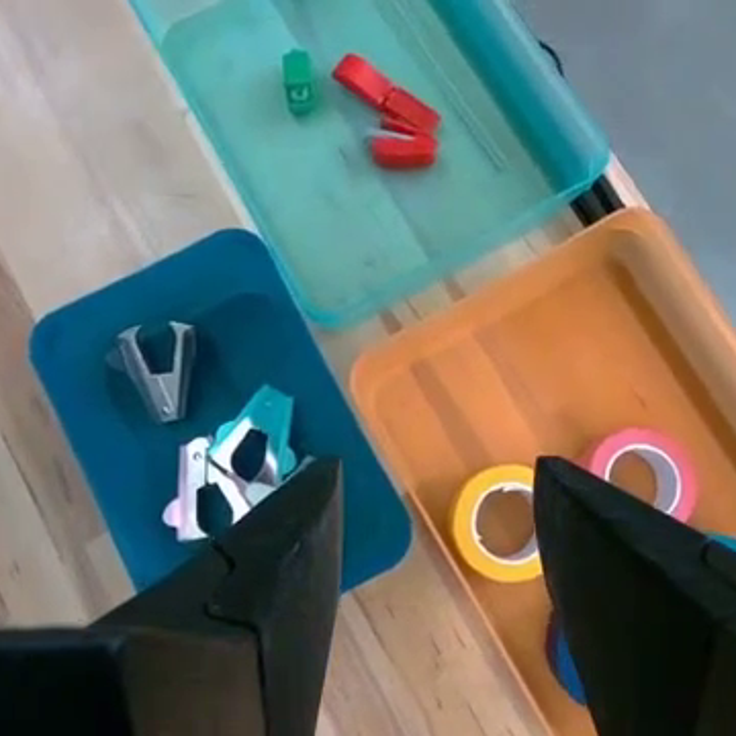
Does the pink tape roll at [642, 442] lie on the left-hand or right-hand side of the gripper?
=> Hmm, right.
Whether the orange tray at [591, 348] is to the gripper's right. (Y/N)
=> Y.
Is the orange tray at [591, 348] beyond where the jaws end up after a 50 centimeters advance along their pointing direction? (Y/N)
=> N.
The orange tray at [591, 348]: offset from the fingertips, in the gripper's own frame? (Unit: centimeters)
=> In the end effector's own frame, reaching the orange tray at [591, 348] takes a move of 11.3 centimeters to the right, 7.2 centimeters down and 28.0 centimeters forward.
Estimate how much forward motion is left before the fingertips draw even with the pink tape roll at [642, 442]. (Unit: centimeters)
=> 23.0 centimeters from the fingertips.
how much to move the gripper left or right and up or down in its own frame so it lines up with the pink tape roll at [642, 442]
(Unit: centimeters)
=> Move the gripper 13.1 centimeters to the right and 11.0 centimeters down.
